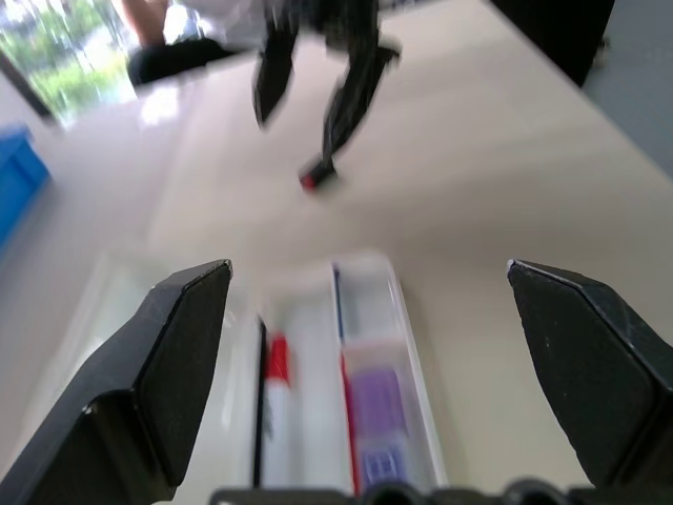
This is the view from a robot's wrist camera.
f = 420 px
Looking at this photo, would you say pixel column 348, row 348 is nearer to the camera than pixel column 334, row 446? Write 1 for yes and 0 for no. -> 0
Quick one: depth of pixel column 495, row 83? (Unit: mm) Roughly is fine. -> 382 mm
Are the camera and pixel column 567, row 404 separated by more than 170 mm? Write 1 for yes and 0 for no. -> 0
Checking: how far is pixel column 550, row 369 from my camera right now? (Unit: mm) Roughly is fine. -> 85 mm
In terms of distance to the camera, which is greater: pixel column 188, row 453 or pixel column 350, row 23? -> pixel column 350, row 23
